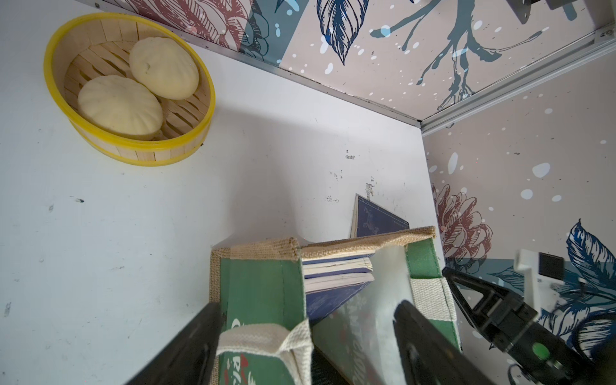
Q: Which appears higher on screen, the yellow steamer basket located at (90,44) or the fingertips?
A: The yellow steamer basket located at (90,44).
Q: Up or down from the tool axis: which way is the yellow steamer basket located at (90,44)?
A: up
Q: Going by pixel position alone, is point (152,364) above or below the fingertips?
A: Below.
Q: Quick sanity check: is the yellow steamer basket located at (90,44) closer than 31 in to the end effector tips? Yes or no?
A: Yes.
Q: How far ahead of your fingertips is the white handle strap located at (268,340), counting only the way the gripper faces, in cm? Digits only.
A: 1.7
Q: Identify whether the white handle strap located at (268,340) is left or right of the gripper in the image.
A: left
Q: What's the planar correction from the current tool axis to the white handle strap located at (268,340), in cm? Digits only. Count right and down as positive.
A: -2.3, 5.0
